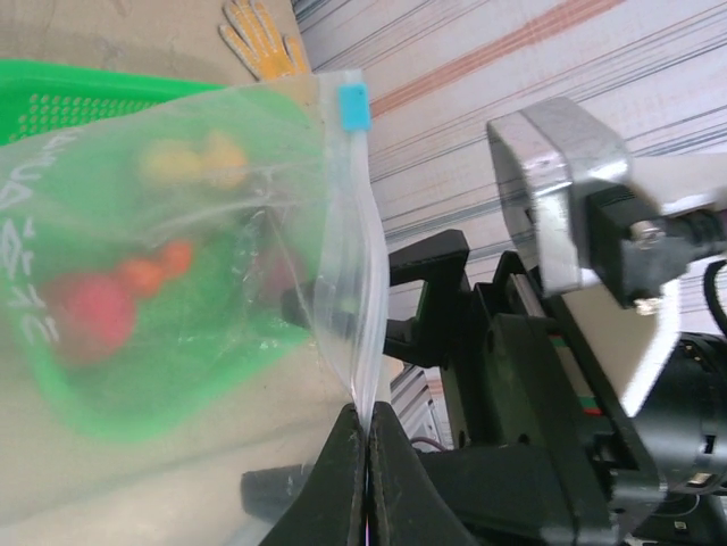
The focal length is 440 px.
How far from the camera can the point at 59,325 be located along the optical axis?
29.3 centimetres

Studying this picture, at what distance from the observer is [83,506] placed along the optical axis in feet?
1.00

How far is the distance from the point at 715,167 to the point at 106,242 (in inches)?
12.49

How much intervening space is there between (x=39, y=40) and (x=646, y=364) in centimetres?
51.3

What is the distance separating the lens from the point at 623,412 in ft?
0.38

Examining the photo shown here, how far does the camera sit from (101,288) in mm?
298

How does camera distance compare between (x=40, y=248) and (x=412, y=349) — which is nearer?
(x=412, y=349)

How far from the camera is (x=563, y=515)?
0.313ft

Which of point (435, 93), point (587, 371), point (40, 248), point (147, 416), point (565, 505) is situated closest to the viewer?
point (565, 505)

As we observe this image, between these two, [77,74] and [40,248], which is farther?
[77,74]

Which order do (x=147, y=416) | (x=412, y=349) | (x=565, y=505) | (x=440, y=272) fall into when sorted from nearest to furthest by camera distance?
1. (x=565, y=505)
2. (x=440, y=272)
3. (x=412, y=349)
4. (x=147, y=416)

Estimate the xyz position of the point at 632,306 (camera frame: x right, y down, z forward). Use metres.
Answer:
(0.061, 0.008, 0.098)

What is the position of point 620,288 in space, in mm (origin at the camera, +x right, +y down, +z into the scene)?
(58, 4, 97)

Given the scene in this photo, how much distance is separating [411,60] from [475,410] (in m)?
0.70

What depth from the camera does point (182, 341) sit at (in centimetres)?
32.0

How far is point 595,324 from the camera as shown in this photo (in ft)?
0.42

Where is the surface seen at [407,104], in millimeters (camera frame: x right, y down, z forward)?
(83, -285, 759)

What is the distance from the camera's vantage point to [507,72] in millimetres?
674

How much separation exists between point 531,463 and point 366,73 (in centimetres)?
78.5

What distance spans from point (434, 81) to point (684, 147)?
373mm

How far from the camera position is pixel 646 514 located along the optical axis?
10.5 cm

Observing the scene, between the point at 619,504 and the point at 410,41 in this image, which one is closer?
the point at 619,504

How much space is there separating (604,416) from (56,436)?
33.4 centimetres
